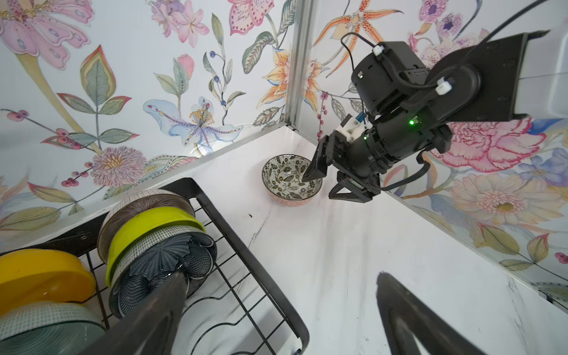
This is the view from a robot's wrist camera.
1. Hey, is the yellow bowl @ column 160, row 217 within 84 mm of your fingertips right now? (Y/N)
N
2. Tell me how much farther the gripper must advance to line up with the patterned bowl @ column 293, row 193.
approx. 295 mm
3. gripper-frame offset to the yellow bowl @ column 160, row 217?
left: 140 mm / down: 63 mm / forward: 130 mm
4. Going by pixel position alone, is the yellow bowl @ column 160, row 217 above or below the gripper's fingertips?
above
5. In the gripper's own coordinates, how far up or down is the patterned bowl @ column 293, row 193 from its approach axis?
down: 135 mm
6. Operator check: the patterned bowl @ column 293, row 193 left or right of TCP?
right
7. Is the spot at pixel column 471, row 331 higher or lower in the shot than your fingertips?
lower
